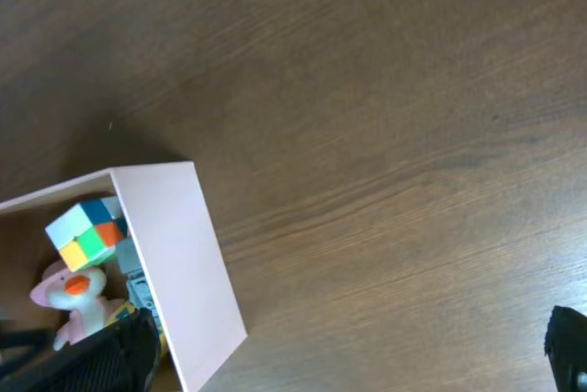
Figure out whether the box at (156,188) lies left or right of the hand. left
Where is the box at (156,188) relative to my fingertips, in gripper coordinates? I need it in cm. 16.5 centimetres left, then 6.5 centimetres down, then 23.2 centimetres forward
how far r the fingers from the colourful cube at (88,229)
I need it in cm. about 34.7 centimetres
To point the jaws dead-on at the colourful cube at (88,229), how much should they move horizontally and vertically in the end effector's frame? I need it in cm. 23.6 centimetres left, then 10.7 centimetres down
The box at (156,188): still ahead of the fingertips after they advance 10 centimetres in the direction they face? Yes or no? yes
